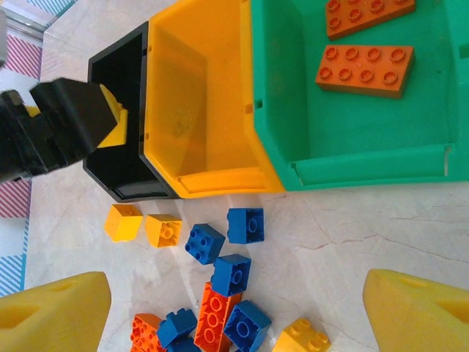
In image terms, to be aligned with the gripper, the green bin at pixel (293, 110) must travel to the left.
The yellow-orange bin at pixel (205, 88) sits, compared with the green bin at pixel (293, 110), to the left in the photo.
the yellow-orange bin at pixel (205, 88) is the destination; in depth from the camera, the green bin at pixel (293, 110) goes farther
